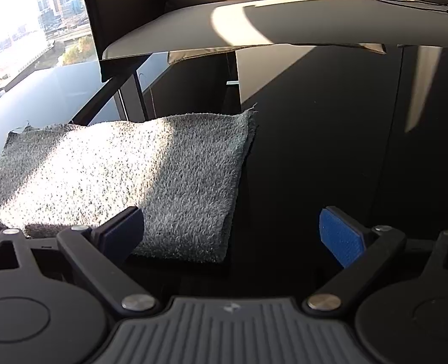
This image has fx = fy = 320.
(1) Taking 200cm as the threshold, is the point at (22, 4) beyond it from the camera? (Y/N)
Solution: N
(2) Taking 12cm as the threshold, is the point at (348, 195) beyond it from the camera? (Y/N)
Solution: Y
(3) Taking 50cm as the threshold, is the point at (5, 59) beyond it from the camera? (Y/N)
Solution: Y
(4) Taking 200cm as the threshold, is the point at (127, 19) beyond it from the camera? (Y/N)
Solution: N
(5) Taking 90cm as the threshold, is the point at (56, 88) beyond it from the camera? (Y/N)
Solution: N
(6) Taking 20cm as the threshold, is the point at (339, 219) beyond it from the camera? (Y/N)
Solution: N
